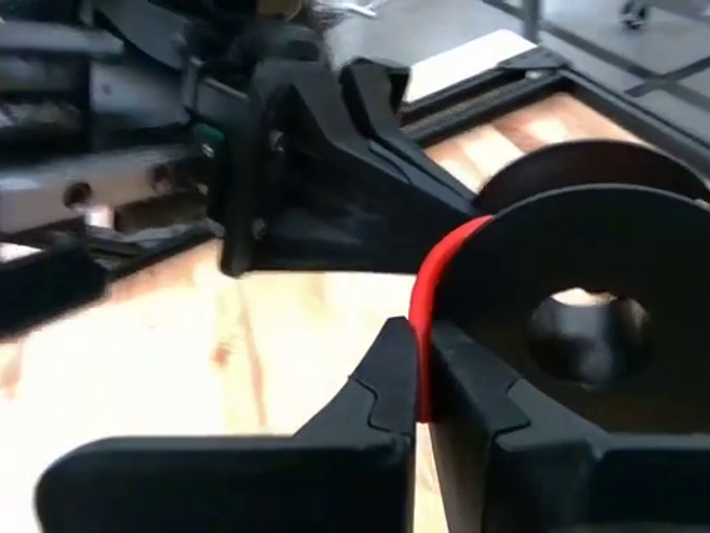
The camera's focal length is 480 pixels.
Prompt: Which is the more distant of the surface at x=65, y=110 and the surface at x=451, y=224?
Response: surface at x=451, y=224

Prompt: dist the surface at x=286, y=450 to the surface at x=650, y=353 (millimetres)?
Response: 101

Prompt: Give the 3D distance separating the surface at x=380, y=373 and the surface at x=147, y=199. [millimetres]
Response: 80

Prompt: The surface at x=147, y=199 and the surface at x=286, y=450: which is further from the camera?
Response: surface at x=147, y=199

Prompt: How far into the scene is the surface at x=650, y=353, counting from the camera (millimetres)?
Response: 106

